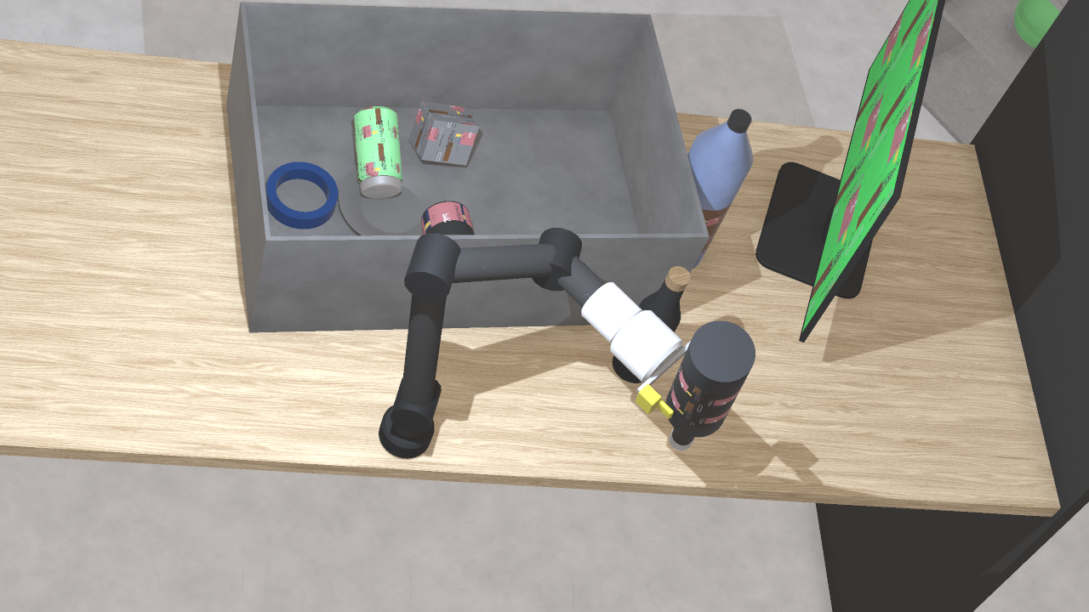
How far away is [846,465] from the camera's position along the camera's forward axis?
2544 mm

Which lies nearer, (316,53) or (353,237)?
(353,237)

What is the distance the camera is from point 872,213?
2349 mm

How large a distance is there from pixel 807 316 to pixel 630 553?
0.949 metres

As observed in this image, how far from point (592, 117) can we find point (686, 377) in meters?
0.814

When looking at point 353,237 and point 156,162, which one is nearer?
point 353,237

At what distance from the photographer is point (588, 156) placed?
8.998ft

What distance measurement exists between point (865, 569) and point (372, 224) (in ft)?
4.009

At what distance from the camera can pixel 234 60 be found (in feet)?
8.329

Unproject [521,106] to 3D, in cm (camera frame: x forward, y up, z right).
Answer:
(275.8, 30.8, -3.6)

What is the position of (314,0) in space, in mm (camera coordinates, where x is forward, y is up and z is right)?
(3914, 669, -504)

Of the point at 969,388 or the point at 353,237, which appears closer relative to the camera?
the point at 353,237

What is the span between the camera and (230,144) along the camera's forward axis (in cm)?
259.6

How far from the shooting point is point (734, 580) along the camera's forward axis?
3.365 metres

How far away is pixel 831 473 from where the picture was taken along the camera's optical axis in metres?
2.530

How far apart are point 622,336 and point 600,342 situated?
393mm

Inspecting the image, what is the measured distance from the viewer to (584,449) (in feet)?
8.062
